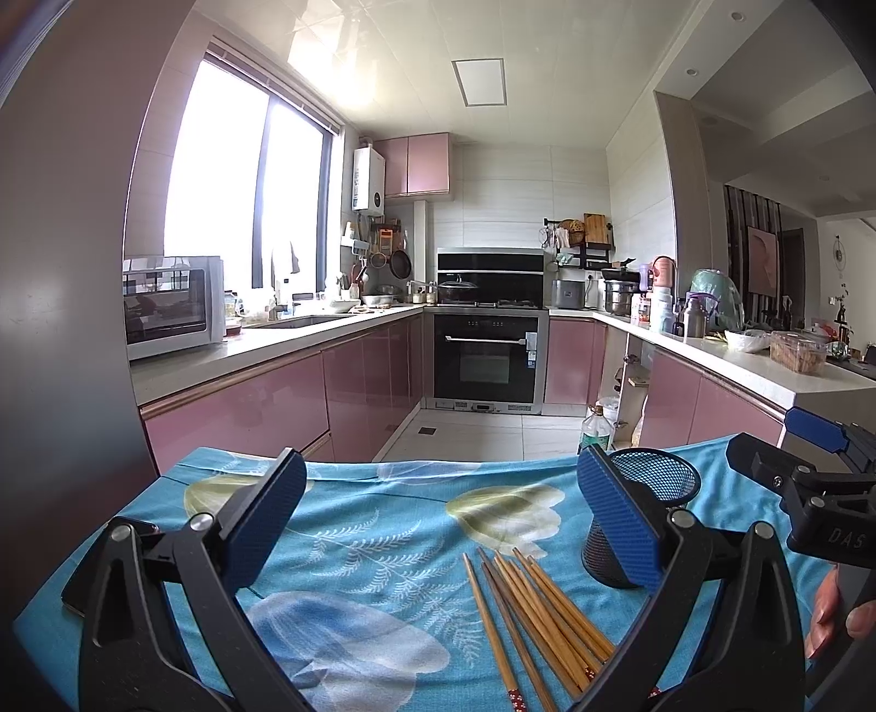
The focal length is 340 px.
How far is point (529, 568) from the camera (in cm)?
24.5
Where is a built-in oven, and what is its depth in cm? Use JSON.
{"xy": [485, 359], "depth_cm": 246.7}
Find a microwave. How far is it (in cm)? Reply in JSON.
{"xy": [171, 297], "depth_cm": 65.2}
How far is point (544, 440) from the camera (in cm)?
207.0
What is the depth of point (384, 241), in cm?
279.6
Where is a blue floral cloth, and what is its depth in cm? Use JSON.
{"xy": [360, 602], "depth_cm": 20.6}
